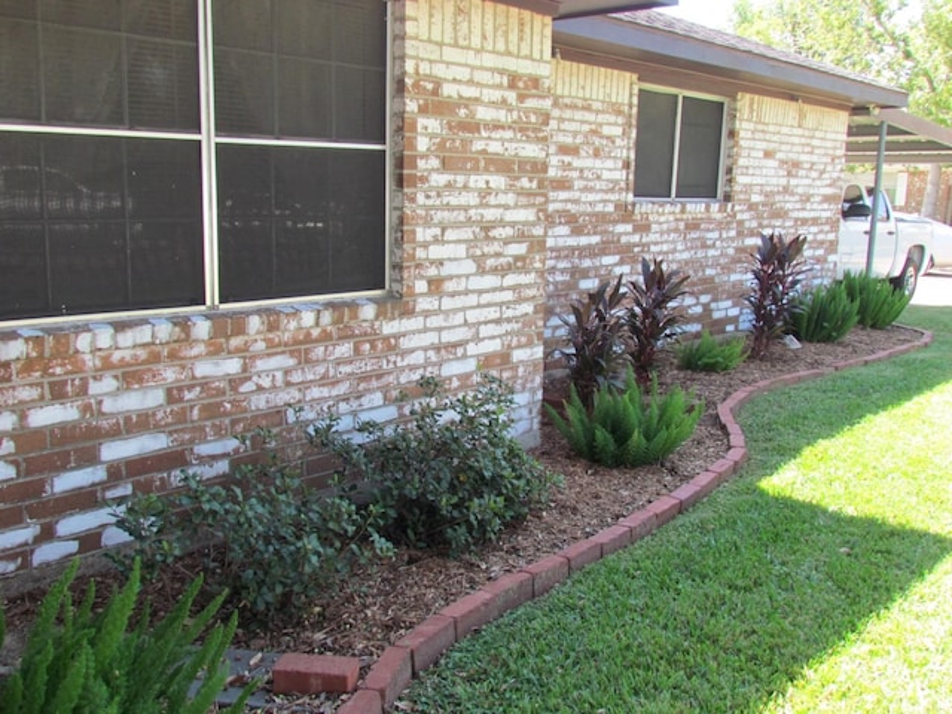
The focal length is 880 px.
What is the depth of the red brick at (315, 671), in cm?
312.3
